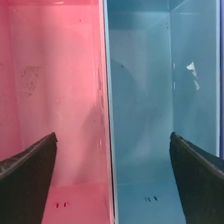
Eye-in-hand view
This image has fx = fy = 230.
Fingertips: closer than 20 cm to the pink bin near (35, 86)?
Yes
